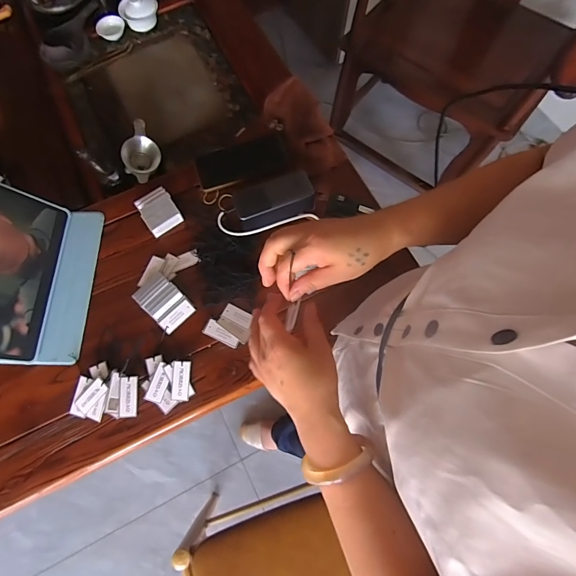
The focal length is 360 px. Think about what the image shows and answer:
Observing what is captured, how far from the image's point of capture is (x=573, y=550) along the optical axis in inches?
6.36

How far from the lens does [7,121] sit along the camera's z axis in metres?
0.76

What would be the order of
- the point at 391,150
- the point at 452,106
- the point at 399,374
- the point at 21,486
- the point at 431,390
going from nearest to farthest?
1. the point at 431,390
2. the point at 399,374
3. the point at 21,486
4. the point at 452,106
5. the point at 391,150

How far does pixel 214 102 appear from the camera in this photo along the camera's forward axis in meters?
0.75

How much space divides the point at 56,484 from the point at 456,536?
55.4 centimetres

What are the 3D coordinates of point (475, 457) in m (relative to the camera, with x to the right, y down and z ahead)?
(0.094, 0.086, 0.198)

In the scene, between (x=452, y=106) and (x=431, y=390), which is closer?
(x=431, y=390)

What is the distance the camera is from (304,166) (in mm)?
644

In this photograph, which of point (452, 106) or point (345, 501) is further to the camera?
point (452, 106)

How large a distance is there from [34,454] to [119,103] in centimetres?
67.6

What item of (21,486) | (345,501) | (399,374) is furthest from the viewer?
(21,486)

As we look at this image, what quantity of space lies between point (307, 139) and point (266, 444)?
3.125 ft

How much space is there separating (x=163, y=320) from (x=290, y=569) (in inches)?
21.74

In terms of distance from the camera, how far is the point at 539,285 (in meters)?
0.21

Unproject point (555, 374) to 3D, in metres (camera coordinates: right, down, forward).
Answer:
(0.128, 0.041, 0.188)

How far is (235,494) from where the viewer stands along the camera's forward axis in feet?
3.90

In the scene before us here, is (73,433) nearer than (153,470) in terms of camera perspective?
Yes

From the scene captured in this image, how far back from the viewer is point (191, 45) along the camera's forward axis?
784mm

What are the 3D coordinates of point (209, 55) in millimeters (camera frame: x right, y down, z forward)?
(-179, -528, 786)

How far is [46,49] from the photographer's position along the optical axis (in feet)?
2.39

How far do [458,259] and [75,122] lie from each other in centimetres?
86.2

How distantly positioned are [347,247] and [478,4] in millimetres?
1405

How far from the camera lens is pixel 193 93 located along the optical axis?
75.7 centimetres
